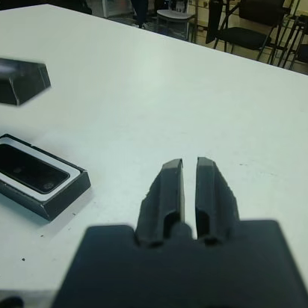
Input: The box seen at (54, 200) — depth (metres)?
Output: ~0.199 metres
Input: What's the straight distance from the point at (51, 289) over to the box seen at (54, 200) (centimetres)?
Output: ~6.9 centimetres
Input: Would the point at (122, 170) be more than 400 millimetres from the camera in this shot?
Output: nope
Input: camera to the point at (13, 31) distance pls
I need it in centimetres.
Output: ~61.4 centimetres
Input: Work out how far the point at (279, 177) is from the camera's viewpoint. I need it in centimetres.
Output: ~24.9 centimetres
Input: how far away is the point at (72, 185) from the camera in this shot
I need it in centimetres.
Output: ~21.0 centimetres
